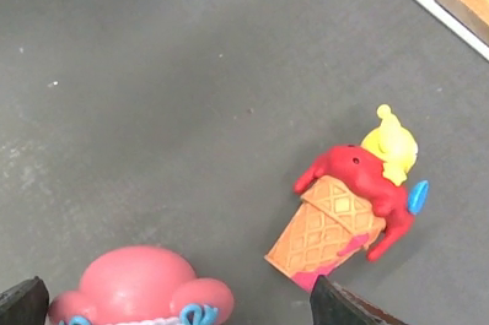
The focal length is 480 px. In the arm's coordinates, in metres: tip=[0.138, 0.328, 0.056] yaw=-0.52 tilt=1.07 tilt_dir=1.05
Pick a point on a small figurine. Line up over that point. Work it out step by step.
Small figurine: pixel (136, 310)
Where the gripper would land: (179, 291)
Error right in the picture ≈ -0.012 m
Error up in the picture ≈ -0.006 m
Picture right, in the arm's axes = (cos(yaw), sin(yaw)) = (cos(-0.52), sin(-0.52)) = (0.868, -0.497)
Picture up, in the arm's axes = (-sin(yaw), cos(yaw)) = (0.497, 0.868)
Move = error right × picture right + error up × picture up = -0.012 × (0.868, -0.497) + (-0.006) × (0.497, 0.868) = (-0.013, 0.001) m
Target = tip + move = (0.138, 0.328) + (-0.013, 0.001) = (0.125, 0.329) m
Length of the move = √((-0.013)² + 0.001²) = 0.013 m
Lined up before moving (within 0.02 m)? 0.013 < 0.02, so yes
